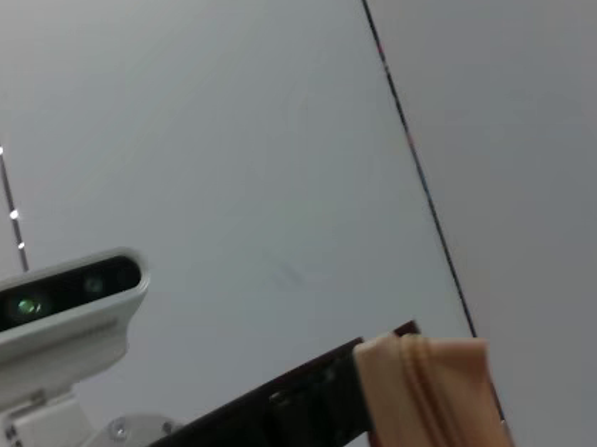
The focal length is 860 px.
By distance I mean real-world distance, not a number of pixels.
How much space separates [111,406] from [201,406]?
8.0 centimetres

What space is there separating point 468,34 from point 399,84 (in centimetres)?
12.1

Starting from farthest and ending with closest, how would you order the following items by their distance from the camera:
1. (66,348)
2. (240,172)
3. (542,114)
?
(240,172), (542,114), (66,348)

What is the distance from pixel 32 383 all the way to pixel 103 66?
55.6 centimetres

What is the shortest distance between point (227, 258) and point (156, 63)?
0.21 metres

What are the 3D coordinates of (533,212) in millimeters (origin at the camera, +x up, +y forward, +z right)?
(9, 757, 207)

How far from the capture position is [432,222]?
901 mm

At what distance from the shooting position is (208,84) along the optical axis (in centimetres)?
86.6

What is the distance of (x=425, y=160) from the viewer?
89.1 centimetres

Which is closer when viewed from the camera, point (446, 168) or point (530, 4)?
point (530, 4)

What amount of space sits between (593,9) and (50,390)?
520mm

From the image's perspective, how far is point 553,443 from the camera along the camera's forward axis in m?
0.79

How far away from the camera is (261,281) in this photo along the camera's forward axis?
840 mm

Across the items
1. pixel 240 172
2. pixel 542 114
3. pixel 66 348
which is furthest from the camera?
pixel 240 172

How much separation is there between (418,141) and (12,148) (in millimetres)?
400

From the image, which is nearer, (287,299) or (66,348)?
(66,348)

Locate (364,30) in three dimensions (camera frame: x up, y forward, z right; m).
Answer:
(0.210, 0.926, 0.071)

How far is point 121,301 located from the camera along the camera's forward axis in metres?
0.34

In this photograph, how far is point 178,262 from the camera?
2.695ft

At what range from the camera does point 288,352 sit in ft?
2.73

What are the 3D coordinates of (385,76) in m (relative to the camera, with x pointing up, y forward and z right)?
(0.158, 0.917, 0.093)

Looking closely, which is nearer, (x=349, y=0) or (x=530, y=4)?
(x=530, y=4)

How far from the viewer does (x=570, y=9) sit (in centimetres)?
68.9
